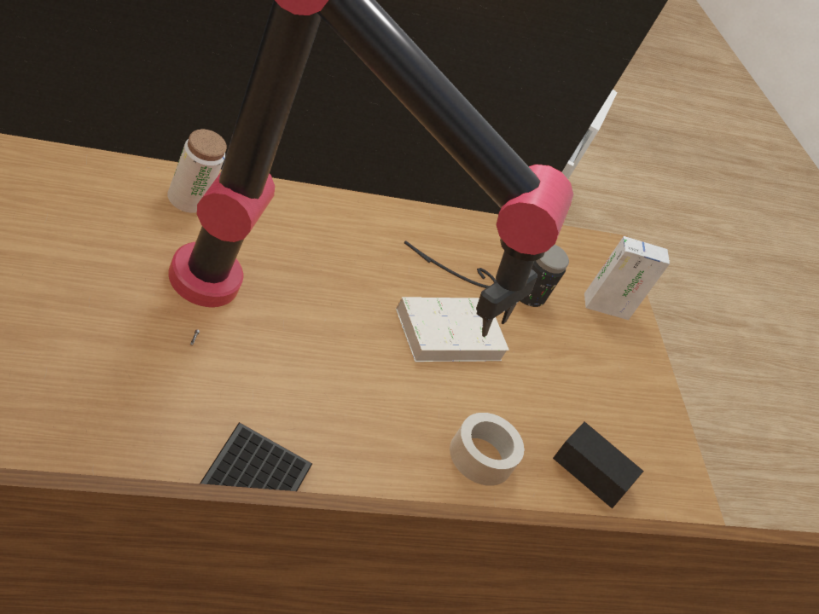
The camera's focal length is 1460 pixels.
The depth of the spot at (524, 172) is 2.08 m.
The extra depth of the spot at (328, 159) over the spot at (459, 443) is 0.76 m.
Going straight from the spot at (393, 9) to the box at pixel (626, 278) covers 0.69 m.
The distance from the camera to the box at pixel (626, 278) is 2.67 m.
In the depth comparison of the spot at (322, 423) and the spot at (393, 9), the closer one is the spot at (322, 423).
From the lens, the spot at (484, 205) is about 3.29 m away.
